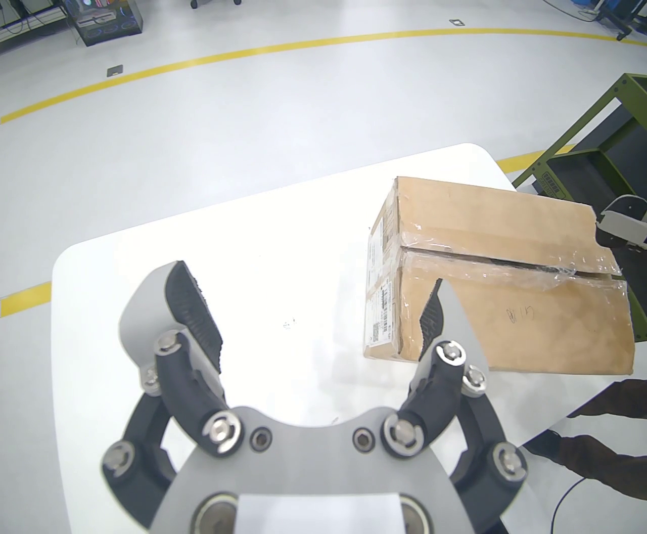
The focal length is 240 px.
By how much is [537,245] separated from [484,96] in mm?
2033

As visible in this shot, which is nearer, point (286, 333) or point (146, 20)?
point (286, 333)

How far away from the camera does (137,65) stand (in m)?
1.56

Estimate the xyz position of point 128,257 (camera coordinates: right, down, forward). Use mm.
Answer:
(-353, -21, 444)

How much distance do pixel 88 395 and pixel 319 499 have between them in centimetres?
50.3

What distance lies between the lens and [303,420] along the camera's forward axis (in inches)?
14.44

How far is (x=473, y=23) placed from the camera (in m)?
2.07

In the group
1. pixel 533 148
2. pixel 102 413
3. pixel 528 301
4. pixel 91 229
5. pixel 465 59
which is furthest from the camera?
pixel 465 59

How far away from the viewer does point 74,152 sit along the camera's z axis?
126.3cm

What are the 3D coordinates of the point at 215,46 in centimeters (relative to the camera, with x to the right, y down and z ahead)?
(-72.9, -163.9, 167.3)

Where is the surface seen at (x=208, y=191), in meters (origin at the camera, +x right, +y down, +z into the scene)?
(-0.536, -0.393, 1.210)

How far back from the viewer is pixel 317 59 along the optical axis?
1.66m

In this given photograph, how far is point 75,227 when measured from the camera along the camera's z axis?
1.10 m

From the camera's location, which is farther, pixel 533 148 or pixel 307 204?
pixel 533 148

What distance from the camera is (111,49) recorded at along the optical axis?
1635 mm

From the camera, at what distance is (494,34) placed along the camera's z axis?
2.03 metres

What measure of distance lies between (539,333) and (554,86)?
284.1 centimetres

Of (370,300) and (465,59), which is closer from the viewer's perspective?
(370,300)

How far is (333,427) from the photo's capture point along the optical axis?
0.06 metres

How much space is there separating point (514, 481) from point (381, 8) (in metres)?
3.20

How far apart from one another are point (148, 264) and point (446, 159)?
68.1 cm

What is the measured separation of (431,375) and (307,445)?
0.04 metres

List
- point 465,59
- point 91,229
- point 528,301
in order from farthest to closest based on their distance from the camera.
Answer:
point 465,59 → point 91,229 → point 528,301
